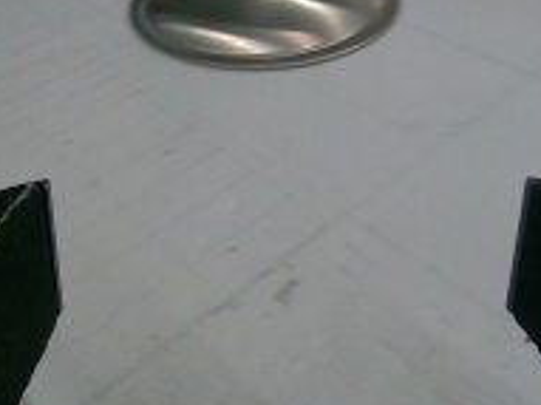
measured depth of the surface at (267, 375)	17.3 centimetres
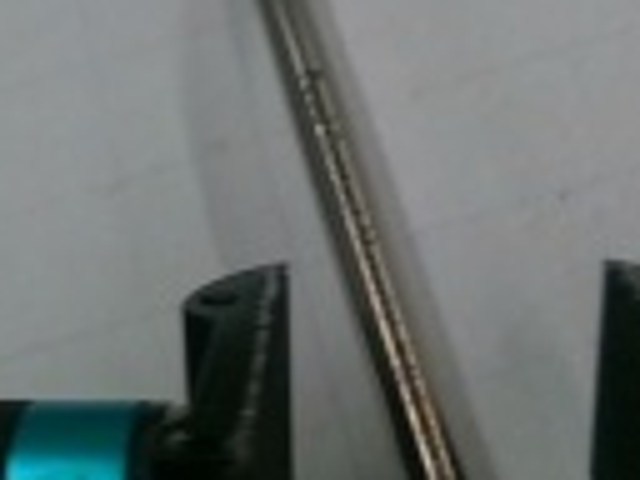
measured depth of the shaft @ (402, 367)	12.2 centimetres
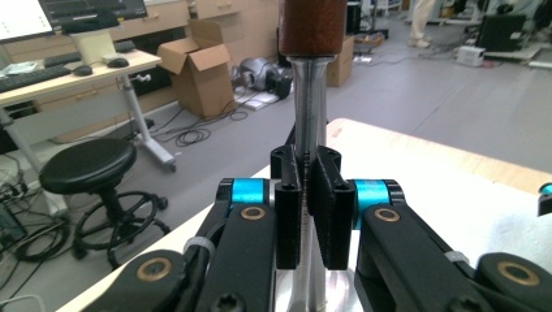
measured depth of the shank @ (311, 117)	9.8 centimetres
